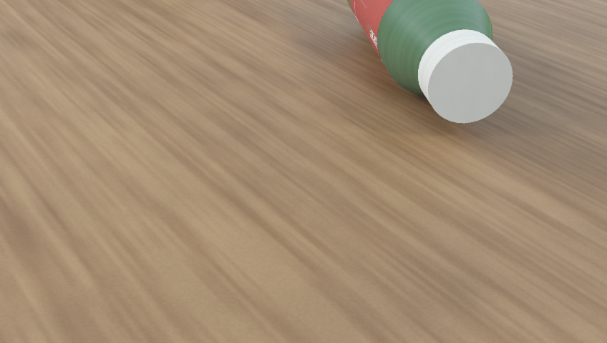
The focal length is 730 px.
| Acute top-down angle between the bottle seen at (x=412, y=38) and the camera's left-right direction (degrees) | 82° |
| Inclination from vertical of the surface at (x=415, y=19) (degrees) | 41° |
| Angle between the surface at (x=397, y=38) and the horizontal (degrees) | 76° |
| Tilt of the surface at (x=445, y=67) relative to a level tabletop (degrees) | 90° |
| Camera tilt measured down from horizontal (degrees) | 30° |
